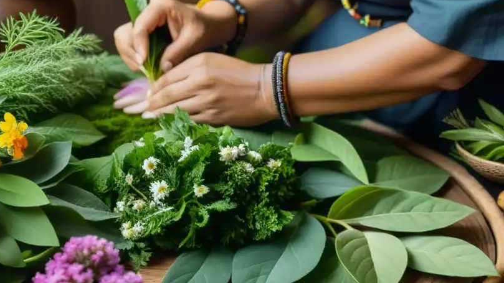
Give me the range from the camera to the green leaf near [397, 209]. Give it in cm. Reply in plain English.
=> By my estimate, the green leaf near [397, 209] is 106.6 cm from the camera.
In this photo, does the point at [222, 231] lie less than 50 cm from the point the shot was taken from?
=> Nope.
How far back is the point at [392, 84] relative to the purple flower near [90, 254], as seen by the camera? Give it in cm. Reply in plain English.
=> From the camera, the point at [392, 84] is more distant than the purple flower near [90, 254] by 22.7 cm.
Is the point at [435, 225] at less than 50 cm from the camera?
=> Nope.
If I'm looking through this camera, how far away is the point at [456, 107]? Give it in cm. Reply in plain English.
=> In this image, the depth of the point at [456, 107] is roughly 127.2 cm.
